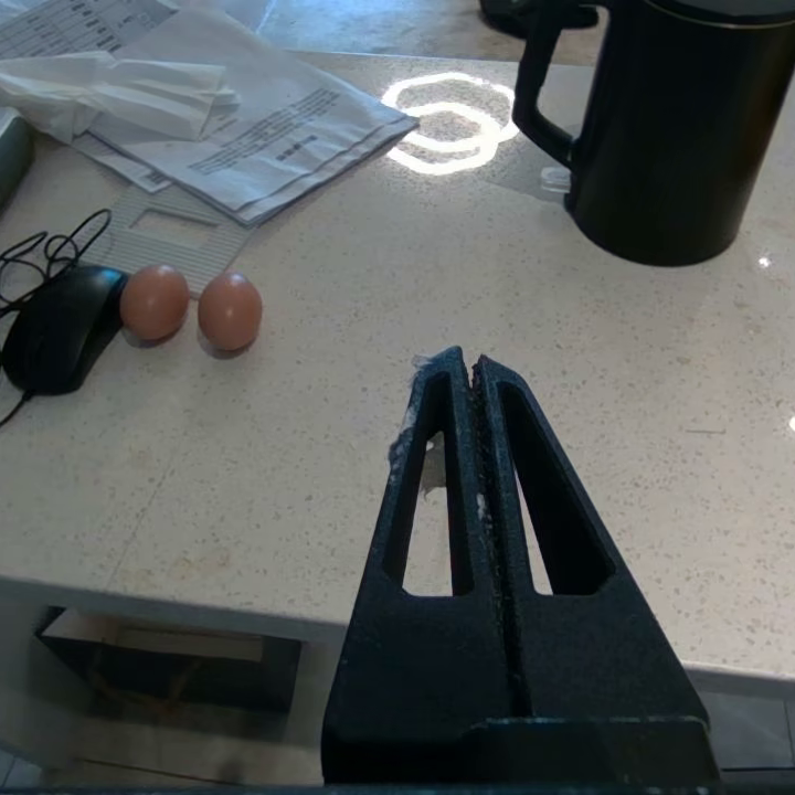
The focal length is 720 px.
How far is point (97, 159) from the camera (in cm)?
64.3
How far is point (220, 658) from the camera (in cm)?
103.4
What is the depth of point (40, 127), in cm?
63.8
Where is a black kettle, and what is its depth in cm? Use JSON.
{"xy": [698, 56], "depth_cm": 43.6}
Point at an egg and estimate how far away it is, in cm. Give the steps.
Location: (228, 313)
Edge pixels: (229, 272), (229, 350)
Apparent span = 350 − 272 = 78 px
True span ≈ 5.5 cm
Depth = focal length × true span ÷ apparent span = 720 × 5.5 ÷ 78 = 50.8 cm
